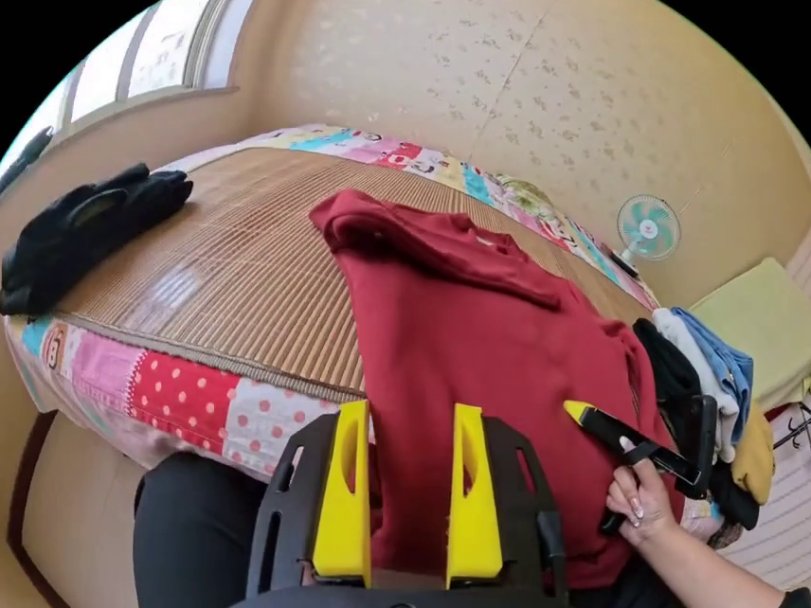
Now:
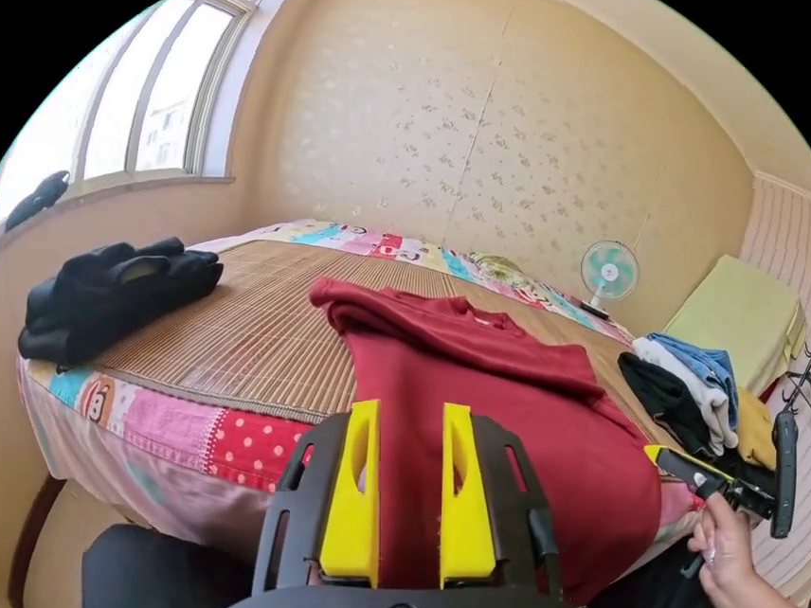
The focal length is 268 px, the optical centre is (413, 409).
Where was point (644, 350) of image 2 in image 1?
[664, 324]
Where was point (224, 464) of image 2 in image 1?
[143, 409]
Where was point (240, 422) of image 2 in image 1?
[156, 366]
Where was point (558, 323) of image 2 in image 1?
[578, 268]
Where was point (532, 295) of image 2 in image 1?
[558, 231]
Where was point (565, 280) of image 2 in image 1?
[598, 224]
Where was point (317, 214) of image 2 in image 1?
[329, 119]
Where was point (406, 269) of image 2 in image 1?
[413, 181]
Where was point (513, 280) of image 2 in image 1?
[540, 211]
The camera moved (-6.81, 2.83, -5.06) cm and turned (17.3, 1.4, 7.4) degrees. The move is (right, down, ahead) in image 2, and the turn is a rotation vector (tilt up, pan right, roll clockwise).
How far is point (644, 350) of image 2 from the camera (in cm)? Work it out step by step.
Match in image 1: (664, 324)
Lens distortion: too large to triangulate
Depth ≈ 56.4 cm
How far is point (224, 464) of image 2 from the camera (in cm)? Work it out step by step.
Match in image 1: (143, 409)
Lens distortion: too large to triangulate
Depth ≈ 19.0 cm
